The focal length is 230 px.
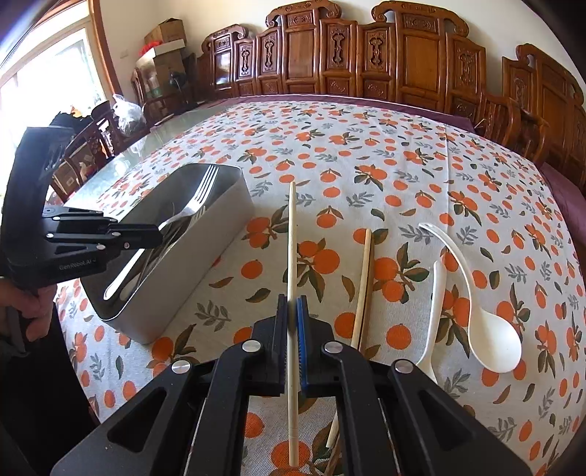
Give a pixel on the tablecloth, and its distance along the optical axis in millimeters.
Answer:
[366,153], 324 millimeters

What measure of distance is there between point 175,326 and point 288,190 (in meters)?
0.205

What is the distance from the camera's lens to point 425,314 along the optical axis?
15.5 cm

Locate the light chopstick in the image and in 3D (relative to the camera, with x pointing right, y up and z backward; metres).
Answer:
[291, 256], at (0.000, -0.006, -0.142)

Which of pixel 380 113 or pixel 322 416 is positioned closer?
pixel 322 416

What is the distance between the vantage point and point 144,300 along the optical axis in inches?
5.84

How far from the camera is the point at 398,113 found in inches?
18.17

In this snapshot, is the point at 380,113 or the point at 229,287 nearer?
the point at 229,287

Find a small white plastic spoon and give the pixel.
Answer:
(434, 311)

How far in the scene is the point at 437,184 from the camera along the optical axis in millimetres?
257

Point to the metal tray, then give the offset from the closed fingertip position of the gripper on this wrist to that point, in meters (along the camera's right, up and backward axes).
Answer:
(205, 263), offset (-0.085, 0.020, -0.078)

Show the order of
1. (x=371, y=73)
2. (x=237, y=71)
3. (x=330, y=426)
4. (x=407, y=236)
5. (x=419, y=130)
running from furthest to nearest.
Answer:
(x=237, y=71)
(x=371, y=73)
(x=419, y=130)
(x=407, y=236)
(x=330, y=426)

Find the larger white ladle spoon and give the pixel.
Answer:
(490, 337)

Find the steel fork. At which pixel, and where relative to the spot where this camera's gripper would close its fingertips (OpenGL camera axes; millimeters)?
[197,199], offset (-115, 94, -124)

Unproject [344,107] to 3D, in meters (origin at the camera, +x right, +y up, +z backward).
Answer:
(0.142, 0.376, -0.511)

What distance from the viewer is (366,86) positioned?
938 millimetres

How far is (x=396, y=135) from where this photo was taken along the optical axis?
14.49 inches

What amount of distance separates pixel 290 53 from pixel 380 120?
1107mm

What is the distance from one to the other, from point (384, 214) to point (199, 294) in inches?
8.16

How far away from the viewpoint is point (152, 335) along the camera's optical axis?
6.46 inches

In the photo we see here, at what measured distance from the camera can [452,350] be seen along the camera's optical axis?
13.0 centimetres

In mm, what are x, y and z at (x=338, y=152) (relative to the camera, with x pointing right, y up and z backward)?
(74, 151, -335)
